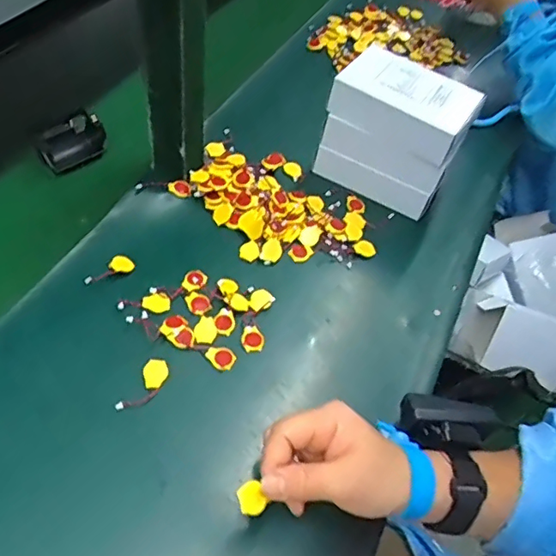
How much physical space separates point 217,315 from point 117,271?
0.340ft

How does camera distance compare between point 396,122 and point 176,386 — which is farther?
point 396,122

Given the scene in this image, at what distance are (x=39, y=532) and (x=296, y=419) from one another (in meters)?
0.198

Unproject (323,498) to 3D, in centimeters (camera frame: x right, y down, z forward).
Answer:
(3.0, 14.7, 36.4)

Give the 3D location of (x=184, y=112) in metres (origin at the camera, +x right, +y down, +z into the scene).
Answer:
(-0.092, -0.162, 0.538)

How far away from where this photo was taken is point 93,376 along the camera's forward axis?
1.486 ft

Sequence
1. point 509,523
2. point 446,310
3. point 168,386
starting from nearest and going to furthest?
point 509,523 < point 168,386 < point 446,310

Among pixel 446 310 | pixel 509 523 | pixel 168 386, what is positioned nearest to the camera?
pixel 509 523

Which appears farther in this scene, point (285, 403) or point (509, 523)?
point (285, 403)

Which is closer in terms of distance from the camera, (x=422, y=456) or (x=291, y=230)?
(x=422, y=456)

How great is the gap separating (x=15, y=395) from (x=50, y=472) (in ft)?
0.227

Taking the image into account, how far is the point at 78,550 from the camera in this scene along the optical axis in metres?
0.387

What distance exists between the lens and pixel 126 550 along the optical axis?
393 mm

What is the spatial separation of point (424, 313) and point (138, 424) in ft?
0.946

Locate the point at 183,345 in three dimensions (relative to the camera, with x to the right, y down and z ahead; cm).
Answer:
(-8.3, 5.9, 47.9)

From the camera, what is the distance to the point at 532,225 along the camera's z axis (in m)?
0.840

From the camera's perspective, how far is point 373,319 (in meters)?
0.530

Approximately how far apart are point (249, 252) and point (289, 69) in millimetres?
317

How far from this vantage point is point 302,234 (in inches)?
22.82

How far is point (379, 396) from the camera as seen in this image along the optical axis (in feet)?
1.556

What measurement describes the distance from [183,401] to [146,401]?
0.030 metres

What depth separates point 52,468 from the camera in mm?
402

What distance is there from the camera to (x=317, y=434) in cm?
37.5
